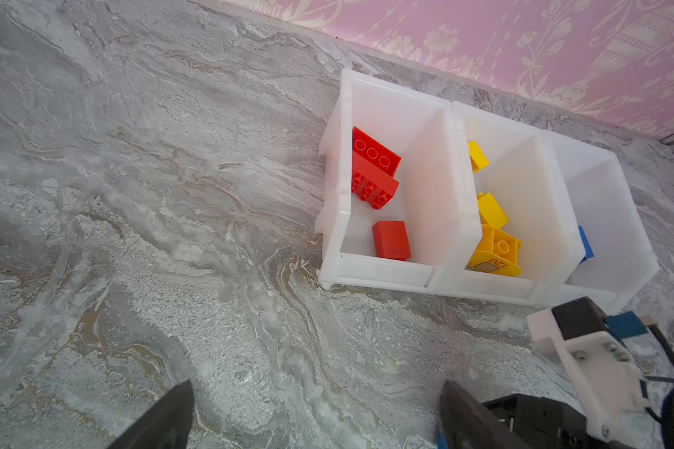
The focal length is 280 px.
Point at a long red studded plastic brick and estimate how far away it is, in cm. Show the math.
Pixel: (375, 185)
Edge pixels: (358, 195), (377, 168)
Apparent size = √((377 - 358)² + (195 - 168)²) = 33 px
Real size ≈ 3.3 cm
Distance = focal length × real size / apparent size = 280 × 3.3 / 33 = 28.0 cm
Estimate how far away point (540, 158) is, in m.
0.300
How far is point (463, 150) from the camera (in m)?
0.265
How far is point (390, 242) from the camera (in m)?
0.285
